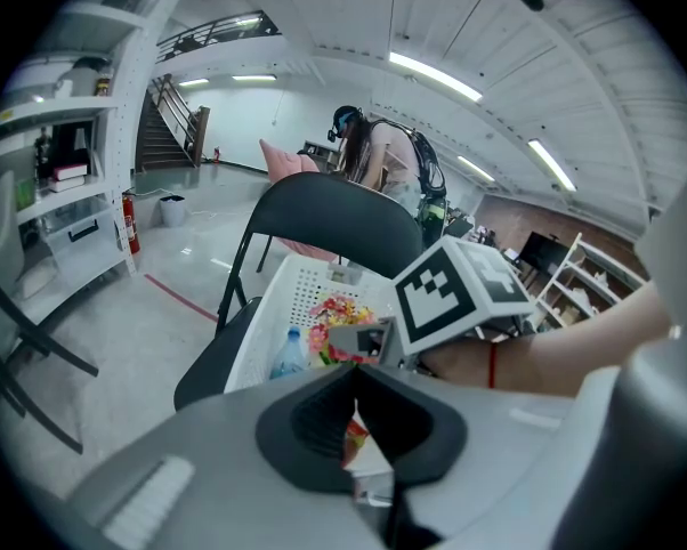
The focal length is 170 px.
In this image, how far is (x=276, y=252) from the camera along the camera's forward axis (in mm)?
1510

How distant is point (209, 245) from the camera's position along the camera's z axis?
4.112 feet

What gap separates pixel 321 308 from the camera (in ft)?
1.054

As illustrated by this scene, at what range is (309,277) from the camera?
1.224 ft

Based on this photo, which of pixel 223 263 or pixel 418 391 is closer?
pixel 418 391

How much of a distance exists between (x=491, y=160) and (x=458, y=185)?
1.580 metres

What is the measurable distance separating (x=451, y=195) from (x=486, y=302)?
6398mm

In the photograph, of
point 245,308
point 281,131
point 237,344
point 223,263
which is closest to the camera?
point 237,344

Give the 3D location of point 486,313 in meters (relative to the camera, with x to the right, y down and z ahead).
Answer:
(0.074, 0.020, 0.071)

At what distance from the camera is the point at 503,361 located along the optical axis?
0.261ft

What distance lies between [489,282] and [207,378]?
456 millimetres

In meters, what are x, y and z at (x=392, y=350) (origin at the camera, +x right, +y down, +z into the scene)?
(0.039, 0.062, 0.129)

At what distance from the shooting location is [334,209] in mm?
394

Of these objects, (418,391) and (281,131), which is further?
(281,131)

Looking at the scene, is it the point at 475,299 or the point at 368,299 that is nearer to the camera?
the point at 475,299

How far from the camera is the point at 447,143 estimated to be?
10.944 feet

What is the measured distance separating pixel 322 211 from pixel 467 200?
650.8 centimetres

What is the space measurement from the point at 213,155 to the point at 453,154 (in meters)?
6.445

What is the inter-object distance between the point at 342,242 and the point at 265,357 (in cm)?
29.1

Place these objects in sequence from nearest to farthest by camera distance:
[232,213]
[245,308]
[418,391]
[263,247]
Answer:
[418,391], [245,308], [263,247], [232,213]

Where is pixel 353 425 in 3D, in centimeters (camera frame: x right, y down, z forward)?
(1.6, 30.2, 27.9)

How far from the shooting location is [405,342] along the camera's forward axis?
0.368 ft

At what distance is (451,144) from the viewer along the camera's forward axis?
3329mm
